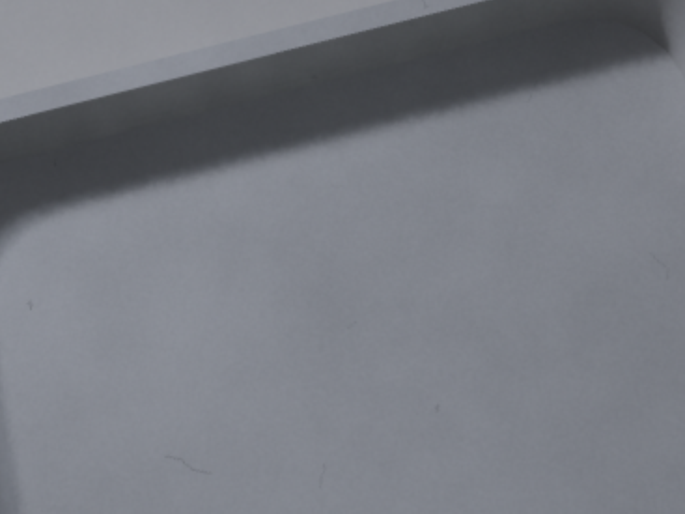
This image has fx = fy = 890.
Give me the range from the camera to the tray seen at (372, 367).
The camera depth at the tray seen at (372, 367) is 7.5 inches.
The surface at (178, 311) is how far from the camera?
The depth of the surface at (178, 311) is 7.6 inches.
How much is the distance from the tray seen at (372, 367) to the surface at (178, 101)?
The segment joining the tray seen at (372, 367) and the surface at (178, 101) has a length of 2.9 inches.
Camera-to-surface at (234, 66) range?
From the viewpoint of this photo, the surface at (234, 66) is 7.7 inches away.
